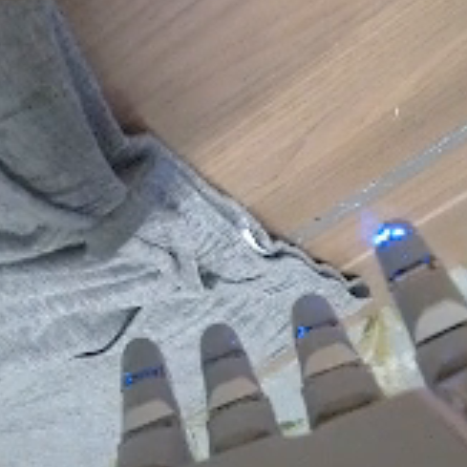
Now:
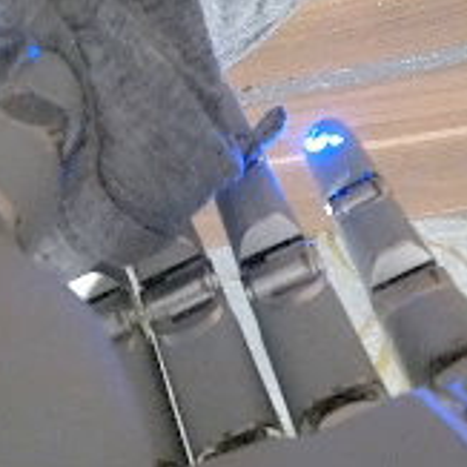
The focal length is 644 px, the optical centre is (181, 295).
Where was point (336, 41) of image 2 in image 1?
[357, 167]
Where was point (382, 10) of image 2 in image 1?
[400, 120]
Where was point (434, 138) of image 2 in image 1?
out of view
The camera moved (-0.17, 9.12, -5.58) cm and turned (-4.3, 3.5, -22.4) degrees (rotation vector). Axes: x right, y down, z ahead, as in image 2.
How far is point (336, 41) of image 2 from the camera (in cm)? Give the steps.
Same point in image 1: (357, 167)
Lens distortion: small, but non-square pixels can throw off triangulation
Depth ≈ 38.8 cm
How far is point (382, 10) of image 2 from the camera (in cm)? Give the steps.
Same point in image 1: (400, 120)
Lens distortion: small, but non-square pixels can throw off triangulation
Depth ≈ 36.4 cm
